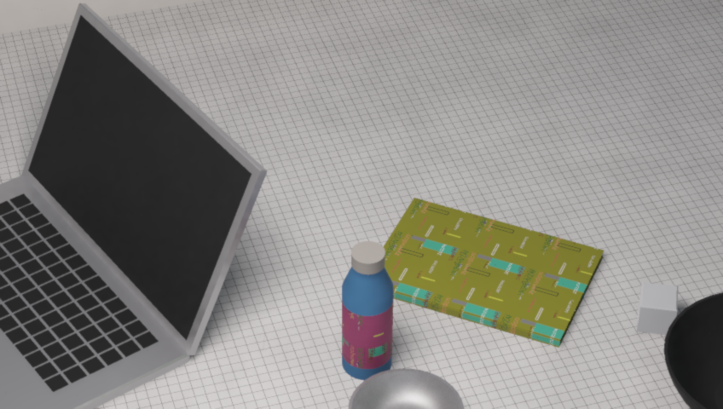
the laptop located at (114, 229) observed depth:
1.8 m.
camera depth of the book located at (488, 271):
1.8 m.
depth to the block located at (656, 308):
1.7 m.
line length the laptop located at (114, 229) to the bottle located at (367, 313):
0.3 m.
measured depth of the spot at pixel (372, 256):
1.6 m.
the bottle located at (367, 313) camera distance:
1.6 m.
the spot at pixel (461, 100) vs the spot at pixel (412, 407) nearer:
The spot at pixel (412, 407).
